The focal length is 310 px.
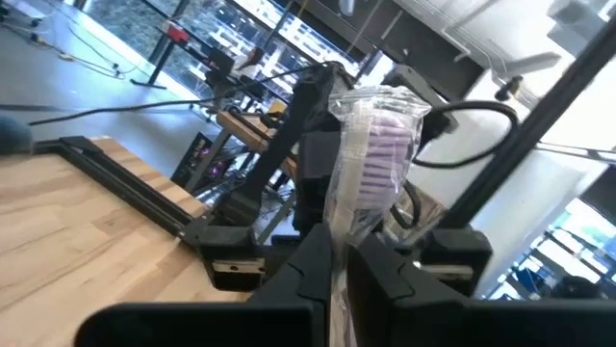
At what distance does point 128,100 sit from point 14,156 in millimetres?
3329

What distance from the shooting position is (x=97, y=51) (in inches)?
158.80

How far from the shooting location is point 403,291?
6.0 centimetres

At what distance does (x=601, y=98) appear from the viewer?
9.646ft

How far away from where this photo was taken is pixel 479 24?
11.609 ft

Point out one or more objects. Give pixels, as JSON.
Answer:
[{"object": "toothbrush", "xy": [371, 158]}]

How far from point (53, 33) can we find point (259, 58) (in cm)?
242.5

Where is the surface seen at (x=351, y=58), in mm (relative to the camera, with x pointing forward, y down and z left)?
(4132, -1566, -555)

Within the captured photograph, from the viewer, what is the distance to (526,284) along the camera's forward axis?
12.633 feet

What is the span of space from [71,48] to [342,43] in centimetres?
328.6

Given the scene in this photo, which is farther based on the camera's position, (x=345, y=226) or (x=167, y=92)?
(x=167, y=92)

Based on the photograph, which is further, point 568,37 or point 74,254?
point 568,37

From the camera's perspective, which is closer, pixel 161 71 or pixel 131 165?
pixel 131 165

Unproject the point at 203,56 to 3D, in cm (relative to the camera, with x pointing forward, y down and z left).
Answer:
(397.3, -153.5, 136.2)

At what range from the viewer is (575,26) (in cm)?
221.0

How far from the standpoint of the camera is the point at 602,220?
372.8 cm

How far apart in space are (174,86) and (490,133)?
4.211 meters

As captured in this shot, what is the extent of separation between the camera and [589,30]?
2157 millimetres
